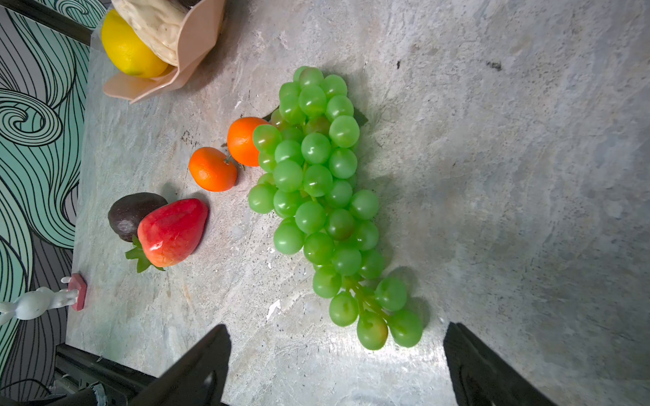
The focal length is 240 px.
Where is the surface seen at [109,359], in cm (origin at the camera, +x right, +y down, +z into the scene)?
(-34.1, 23.2, 39.5)

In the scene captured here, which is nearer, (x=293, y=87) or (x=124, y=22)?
(x=293, y=87)

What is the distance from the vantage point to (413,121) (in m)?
0.15

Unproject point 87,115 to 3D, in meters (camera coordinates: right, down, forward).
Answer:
(-0.569, -0.196, 0.598)

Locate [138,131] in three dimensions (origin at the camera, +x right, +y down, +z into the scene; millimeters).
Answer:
(-314, -113, 416)

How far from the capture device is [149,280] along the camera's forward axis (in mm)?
344

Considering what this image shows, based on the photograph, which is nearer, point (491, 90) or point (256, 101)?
point (491, 90)

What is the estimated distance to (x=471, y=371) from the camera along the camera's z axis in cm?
7.4

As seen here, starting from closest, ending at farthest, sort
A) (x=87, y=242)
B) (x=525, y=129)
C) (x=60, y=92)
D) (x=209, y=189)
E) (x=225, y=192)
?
(x=525, y=129) < (x=209, y=189) < (x=225, y=192) < (x=87, y=242) < (x=60, y=92)

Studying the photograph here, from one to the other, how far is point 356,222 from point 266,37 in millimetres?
218

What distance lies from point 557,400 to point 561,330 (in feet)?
0.10

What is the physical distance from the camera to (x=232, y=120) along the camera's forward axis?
26.9cm

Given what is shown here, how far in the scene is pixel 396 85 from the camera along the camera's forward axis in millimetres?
164

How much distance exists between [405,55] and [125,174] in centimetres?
49.1

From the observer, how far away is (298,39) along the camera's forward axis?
0.22 metres

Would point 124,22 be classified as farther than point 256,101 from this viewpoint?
Yes

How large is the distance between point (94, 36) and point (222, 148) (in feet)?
2.21

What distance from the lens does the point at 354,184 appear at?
166 millimetres

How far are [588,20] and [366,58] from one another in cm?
12.3

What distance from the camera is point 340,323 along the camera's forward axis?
0.14 m

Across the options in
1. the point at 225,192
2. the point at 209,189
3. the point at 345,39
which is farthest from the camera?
the point at 225,192

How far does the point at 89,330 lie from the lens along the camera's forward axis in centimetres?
45.7

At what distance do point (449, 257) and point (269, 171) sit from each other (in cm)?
12.7
